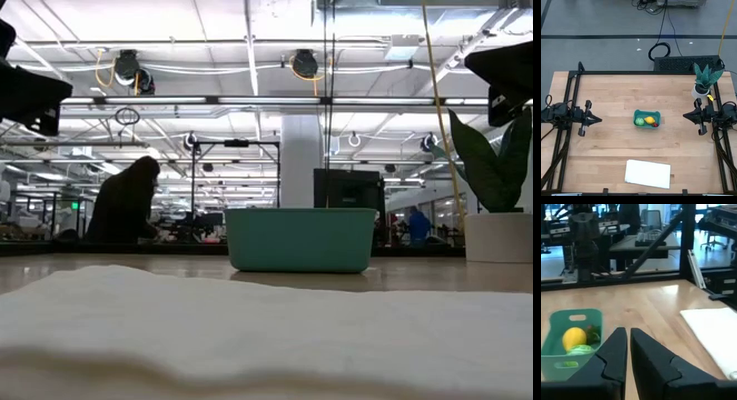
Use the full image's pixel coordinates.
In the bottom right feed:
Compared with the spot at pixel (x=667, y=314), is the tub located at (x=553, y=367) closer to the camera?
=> Yes
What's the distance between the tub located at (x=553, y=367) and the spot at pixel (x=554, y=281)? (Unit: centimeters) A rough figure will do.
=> 52 cm
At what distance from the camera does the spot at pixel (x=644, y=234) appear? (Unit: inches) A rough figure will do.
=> 51 in
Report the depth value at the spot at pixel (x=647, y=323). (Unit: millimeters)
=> 489 mm
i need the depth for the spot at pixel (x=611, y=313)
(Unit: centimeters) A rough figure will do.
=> 54 cm
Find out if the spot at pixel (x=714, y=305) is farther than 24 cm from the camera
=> Yes
